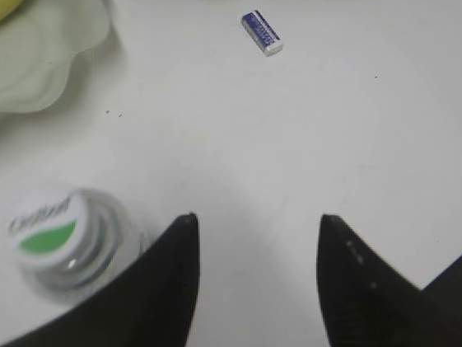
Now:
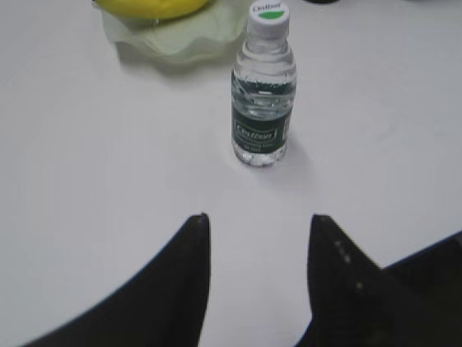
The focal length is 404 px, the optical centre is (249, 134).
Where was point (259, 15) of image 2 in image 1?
[24, 244]
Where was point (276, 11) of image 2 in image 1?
[57, 229]
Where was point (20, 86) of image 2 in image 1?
out of view
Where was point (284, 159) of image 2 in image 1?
hidden
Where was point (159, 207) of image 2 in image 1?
out of view
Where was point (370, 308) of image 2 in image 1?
on the gripper
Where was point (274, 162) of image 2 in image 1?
hidden
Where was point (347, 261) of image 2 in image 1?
on the gripper
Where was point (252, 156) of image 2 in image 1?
hidden
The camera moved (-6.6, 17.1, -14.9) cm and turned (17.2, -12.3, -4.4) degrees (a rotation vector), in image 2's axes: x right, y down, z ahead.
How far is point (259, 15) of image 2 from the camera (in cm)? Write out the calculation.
In image 1: (24, 244)
Lens distortion: small
With the camera's turn undone = (24, 244) rotated by (-17.2, 12.3, 4.4) degrees = (95, 356)
Parallax in y = 356 - 15 = 341 px
Pixels from centre = 356 - 134 = 222 px
Depth = (focal length * move down - pixels from centre * move ahead) / parallax = (404 * 17.1 - 222 * (-14.9)) / 341 = (6908.4 - (-3307.8)) / 341 = 10216.2 / 341 = 30.0 cm
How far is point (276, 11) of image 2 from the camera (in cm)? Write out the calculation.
In image 1: (57, 229)
Lens distortion: small
With the camera's turn undone = (57, 229) rotated by (-17.2, 12.3, 4.4) degrees = (128, 344)
Parallax in y = 344 - 11 = 333 px
Pixels from centre = 344 - 134 = 210 px
Depth = (focal length * move down - pixels from centre * move ahead) / parallax = (404 * 17.1 - 210 * (-14.9)) / 333 = (6908.4 - (-3129)) / 333 = 10037.4 / 333 = 30.1 cm
